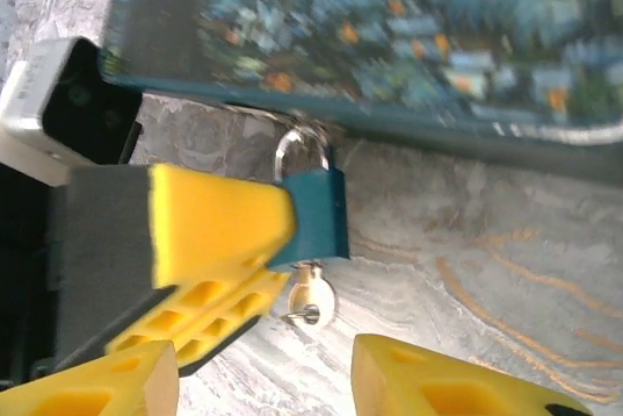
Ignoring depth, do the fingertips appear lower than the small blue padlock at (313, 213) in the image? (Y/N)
Y

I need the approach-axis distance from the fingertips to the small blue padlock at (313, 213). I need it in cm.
Approx. 3.5 centimetres

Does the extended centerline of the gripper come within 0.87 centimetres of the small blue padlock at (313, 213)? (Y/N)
N

